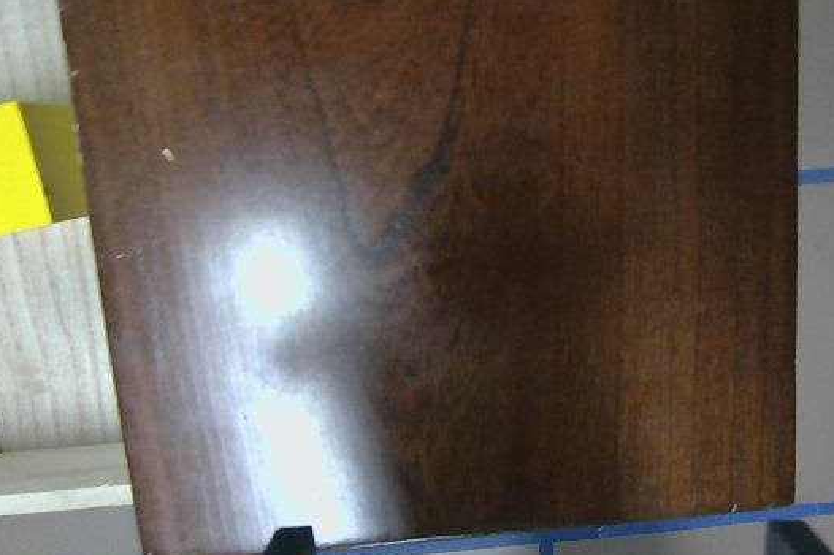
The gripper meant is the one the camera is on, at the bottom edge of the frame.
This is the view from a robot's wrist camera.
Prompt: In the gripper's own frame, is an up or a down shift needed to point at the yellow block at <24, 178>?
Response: Up

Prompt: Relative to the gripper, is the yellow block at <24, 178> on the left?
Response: Yes

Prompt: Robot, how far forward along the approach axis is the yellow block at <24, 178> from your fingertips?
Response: 145mm

